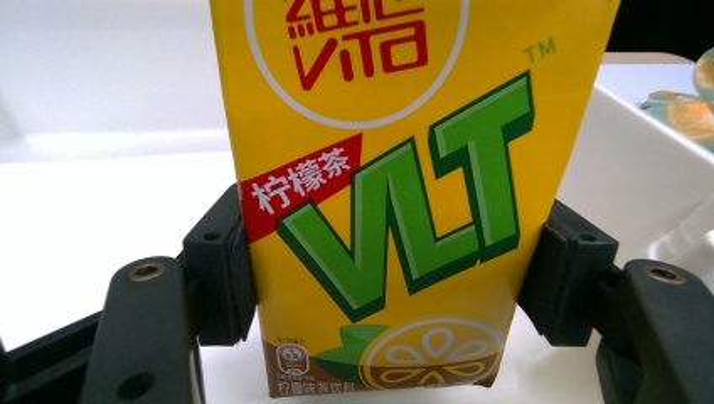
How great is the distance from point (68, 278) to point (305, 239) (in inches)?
5.42

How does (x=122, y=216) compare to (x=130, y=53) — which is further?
(x=130, y=53)

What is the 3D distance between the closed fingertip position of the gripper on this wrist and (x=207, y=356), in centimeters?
8.6

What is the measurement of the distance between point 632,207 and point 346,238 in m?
0.110

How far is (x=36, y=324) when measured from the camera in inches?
5.36

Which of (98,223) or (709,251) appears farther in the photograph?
(98,223)

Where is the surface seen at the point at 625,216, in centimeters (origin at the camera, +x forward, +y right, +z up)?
(12.6, 9.3, -0.5)

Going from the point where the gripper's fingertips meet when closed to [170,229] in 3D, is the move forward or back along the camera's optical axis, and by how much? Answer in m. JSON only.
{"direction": "forward", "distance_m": 0.063}

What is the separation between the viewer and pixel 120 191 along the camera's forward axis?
7.54 inches

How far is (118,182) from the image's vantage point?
197 mm

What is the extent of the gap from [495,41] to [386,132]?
22 millimetres

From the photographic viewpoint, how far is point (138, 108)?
0.217 m

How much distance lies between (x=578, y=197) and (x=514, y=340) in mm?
63

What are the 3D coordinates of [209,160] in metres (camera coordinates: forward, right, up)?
(0.216, -0.087, 0.025)

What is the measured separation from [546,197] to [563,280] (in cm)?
1.7

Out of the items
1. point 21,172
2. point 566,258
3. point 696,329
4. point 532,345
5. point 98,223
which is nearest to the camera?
point 696,329

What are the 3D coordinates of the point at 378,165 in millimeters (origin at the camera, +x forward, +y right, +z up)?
(66, 4, 7)

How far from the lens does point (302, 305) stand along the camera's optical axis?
0.081 meters

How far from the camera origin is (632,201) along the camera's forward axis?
12.4cm

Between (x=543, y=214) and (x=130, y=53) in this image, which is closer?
(x=543, y=214)

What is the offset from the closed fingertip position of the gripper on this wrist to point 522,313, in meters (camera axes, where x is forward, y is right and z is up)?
(0.041, 0.060, -0.045)

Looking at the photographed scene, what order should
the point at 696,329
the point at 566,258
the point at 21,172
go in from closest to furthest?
the point at 696,329 < the point at 566,258 < the point at 21,172

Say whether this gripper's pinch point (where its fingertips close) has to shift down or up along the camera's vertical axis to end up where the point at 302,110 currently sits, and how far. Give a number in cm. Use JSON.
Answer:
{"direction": "up", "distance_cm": 1.7}

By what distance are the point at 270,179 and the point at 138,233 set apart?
0.138m

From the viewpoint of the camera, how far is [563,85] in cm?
6.1

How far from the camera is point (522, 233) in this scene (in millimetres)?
75

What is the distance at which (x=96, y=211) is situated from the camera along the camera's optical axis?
0.180 metres
